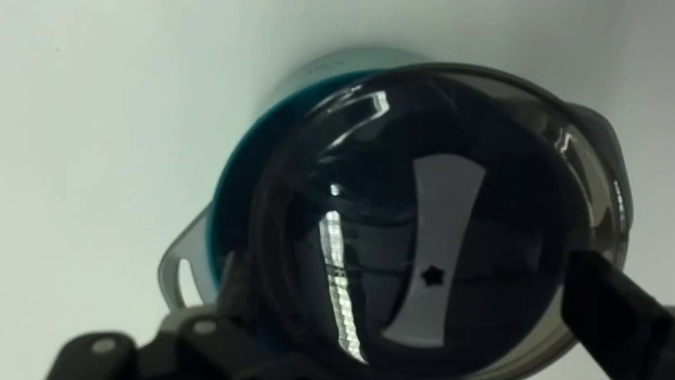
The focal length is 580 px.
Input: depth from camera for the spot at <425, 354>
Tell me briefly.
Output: Around 187 mm.
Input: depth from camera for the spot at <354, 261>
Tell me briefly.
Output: Around 175 mm.
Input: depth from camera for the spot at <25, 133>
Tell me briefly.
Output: Around 253 mm.
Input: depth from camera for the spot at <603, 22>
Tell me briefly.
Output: Around 241 mm.
